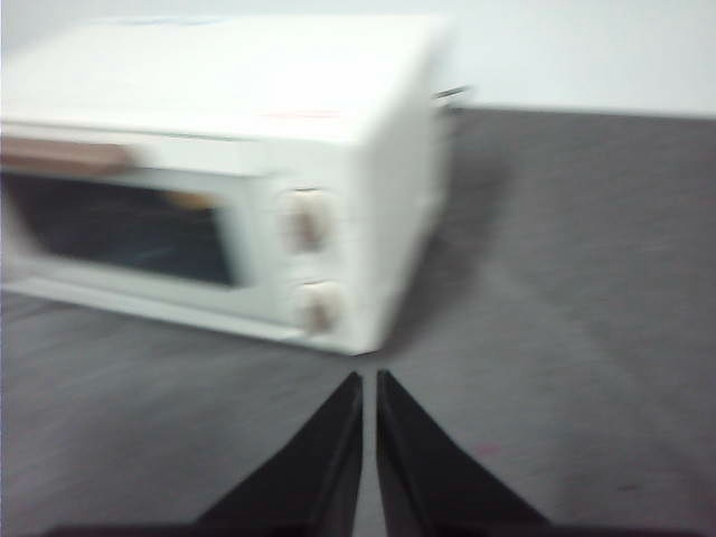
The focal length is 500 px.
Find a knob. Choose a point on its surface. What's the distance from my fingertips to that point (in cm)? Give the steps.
Where the fingertips would meet: at (371, 388), depth ≈ 12.3 cm
Knob: at (319, 299), depth ≈ 33.9 cm
Forward = object depth − fingertip depth = 33.9 − 12.3 = 21.6 cm
Right of the fingertips ≈ -3.3 cm
Down from the fingertips ≈ -0.8 cm
Distance = √(forward² + right² + down²) = √(21.6² + (-3.3)² + (-0.8)²) = 21.9 cm
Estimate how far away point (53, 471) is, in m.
0.356
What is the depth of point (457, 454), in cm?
8.3
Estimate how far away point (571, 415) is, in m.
0.357
